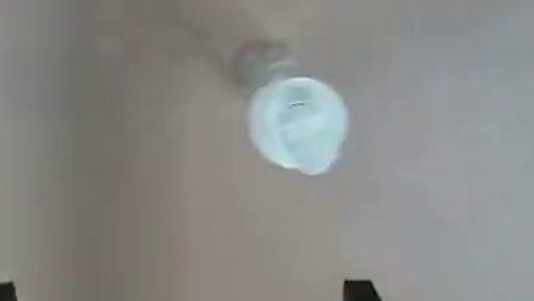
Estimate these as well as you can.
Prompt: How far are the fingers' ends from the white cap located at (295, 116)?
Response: That's about 7.5 inches.

